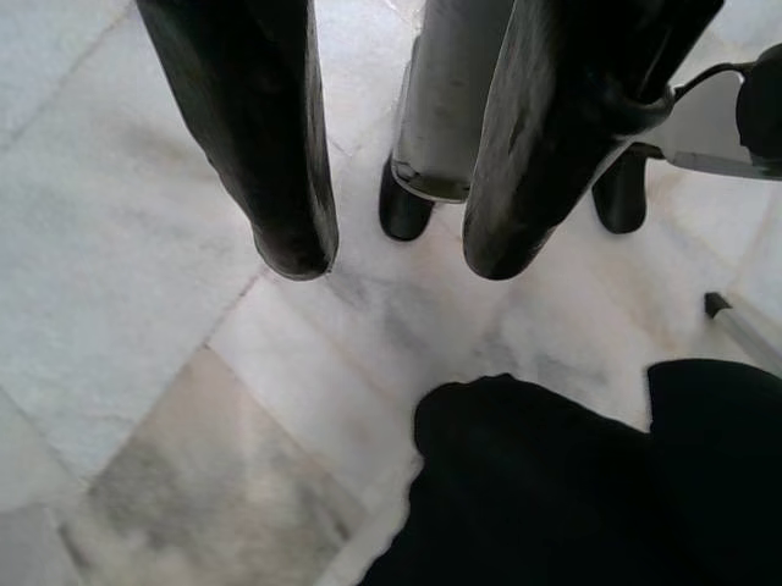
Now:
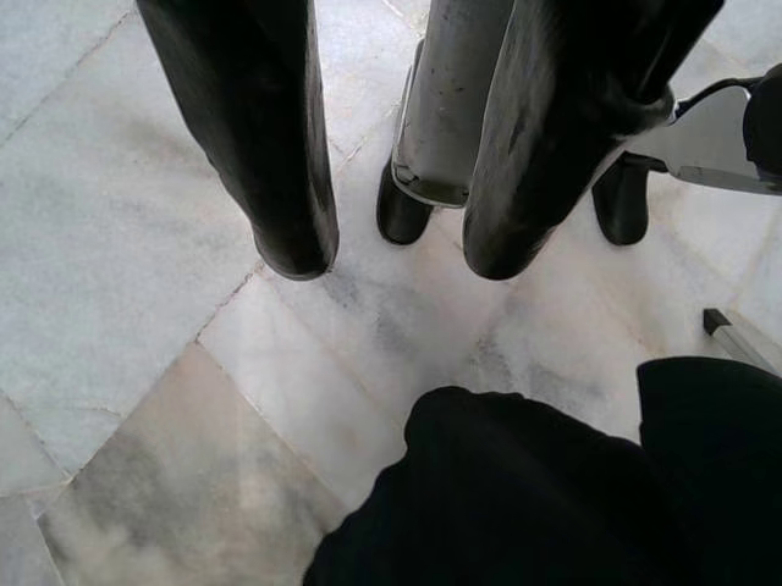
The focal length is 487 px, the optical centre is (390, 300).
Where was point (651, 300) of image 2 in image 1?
[653, 286]
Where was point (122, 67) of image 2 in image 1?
[117, 73]
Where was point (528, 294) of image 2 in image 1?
[531, 285]
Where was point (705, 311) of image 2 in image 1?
[707, 296]
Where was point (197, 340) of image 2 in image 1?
[206, 344]
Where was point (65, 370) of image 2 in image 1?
[75, 379]
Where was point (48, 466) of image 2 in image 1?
[64, 475]
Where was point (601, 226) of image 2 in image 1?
[600, 215]
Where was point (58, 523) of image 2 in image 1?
[77, 530]
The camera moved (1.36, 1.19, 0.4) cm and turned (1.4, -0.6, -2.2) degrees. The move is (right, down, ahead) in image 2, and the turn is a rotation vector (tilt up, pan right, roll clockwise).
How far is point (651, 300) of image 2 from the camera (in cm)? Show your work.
Same point in image 1: (653, 286)
Lens distortion: small
With the camera's turn undone = (653, 286) rotated by (-1.4, 0.6, 2.2) degrees = (660, 308)
Disparity in x = 660 - 651 = 9 px, too small to triangulate
Depth by eye ≈ 66.5 cm
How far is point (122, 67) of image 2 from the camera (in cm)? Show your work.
Same point in image 1: (117, 73)
Lens distortion: small
With the camera's turn undone = (117, 73) rotated by (-1.4, 0.6, 2.2) degrees = (135, 79)
Disparity in x = 135 - 122 = 13 px
Pixels from centre = 135 - 390 = -255 px
Depth = (focal length · move right - pixels from centre · move ahead) / disparity = (487 · 1.36 - (-255) · 0.4) / 13 = (662.32 - (-102)) / 13 = 764.32 / 13 = 58.8 cm
